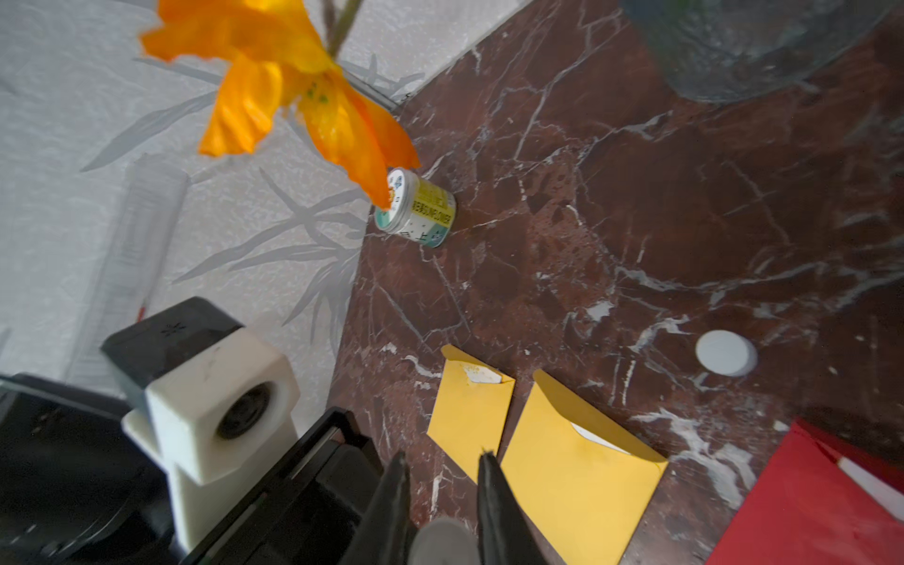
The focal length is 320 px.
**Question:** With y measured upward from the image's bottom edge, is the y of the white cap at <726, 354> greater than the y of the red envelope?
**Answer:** yes

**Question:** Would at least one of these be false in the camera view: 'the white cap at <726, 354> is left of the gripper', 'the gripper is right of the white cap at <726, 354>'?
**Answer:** yes

